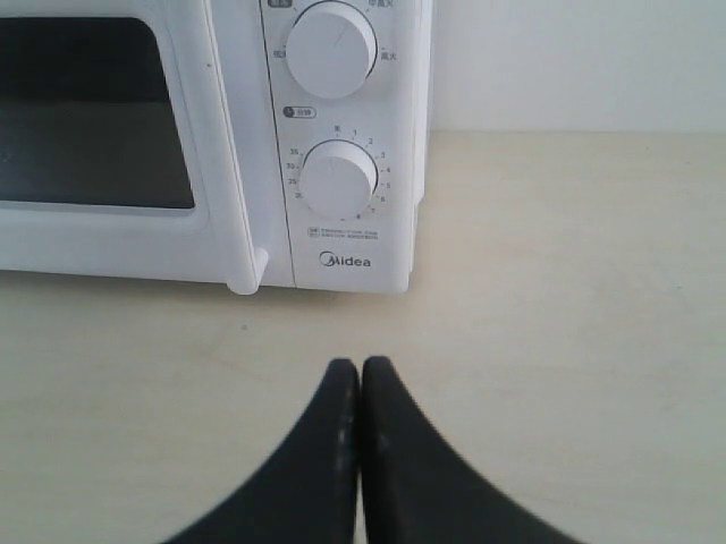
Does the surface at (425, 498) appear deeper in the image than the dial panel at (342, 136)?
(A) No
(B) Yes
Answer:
A
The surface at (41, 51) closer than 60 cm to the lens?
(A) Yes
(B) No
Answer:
A
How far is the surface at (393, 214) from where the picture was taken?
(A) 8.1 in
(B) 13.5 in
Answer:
B
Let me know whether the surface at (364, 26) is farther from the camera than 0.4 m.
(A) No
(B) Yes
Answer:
A
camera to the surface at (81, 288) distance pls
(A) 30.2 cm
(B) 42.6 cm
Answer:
B
